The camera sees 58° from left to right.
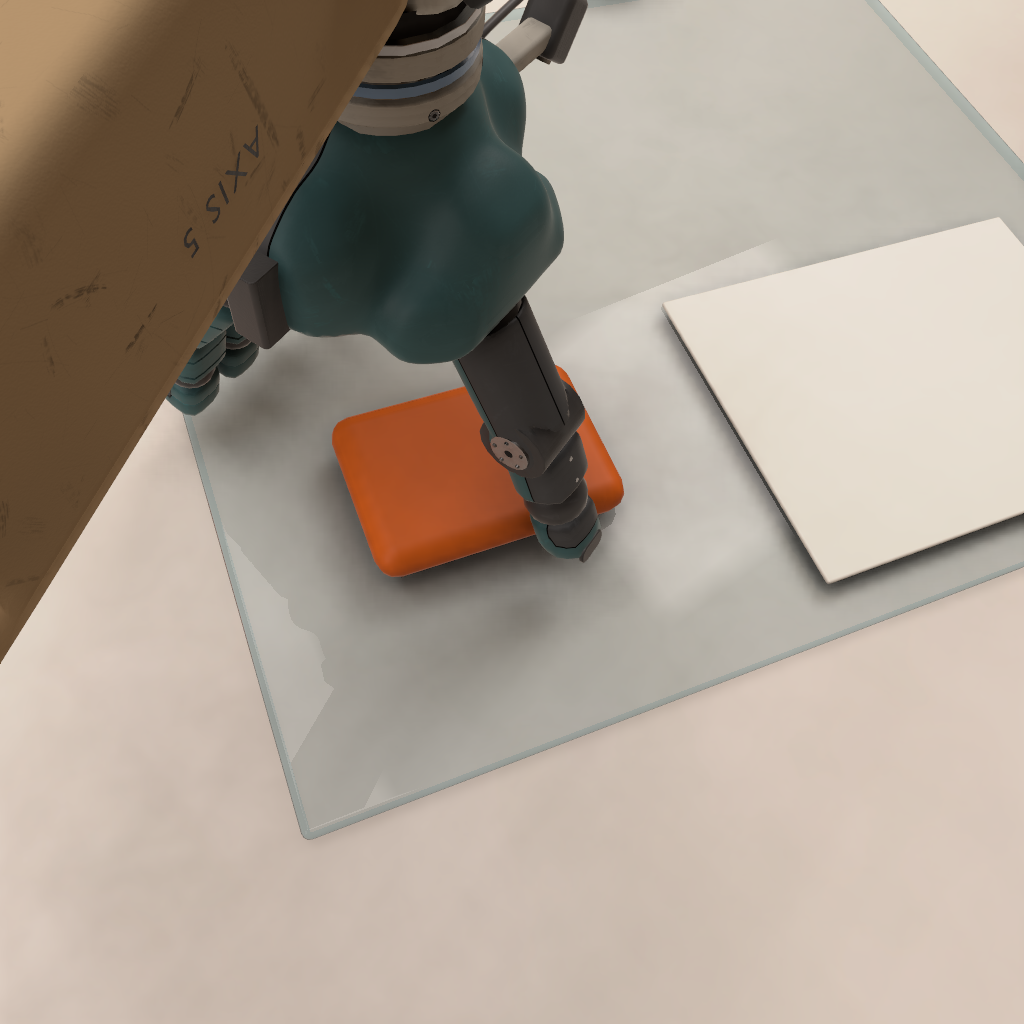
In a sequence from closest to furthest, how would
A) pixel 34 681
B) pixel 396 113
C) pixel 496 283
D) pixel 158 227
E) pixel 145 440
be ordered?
pixel 158 227
pixel 396 113
pixel 496 283
pixel 34 681
pixel 145 440

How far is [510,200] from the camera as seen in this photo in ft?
0.937

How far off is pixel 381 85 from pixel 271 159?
3.34 inches

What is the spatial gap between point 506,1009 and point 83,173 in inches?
13.51

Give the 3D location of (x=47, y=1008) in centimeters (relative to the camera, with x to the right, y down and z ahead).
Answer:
(-17.7, 18.9, 35.0)

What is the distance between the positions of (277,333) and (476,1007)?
0.270 meters

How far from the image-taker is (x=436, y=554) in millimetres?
429

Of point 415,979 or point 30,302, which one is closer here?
point 30,302

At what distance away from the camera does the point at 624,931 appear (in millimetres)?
383

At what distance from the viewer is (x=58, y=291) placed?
0.139 meters

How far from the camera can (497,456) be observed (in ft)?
1.232

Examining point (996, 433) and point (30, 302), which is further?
point (996, 433)

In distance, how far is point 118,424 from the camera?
16.8 cm

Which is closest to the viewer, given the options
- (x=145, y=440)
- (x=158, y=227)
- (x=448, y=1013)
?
(x=158, y=227)

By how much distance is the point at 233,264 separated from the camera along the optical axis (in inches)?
7.27

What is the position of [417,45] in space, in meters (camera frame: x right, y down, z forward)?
(-0.025, -0.124, 0.244)

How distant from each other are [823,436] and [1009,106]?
36.7 centimetres

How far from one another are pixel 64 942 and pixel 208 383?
0.242 m

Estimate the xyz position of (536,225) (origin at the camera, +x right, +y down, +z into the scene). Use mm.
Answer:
(8, -92, 296)

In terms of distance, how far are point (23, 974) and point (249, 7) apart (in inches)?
14.17

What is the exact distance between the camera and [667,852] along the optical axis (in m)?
0.400

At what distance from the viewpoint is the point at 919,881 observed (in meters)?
0.404

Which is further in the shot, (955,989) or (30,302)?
(955,989)
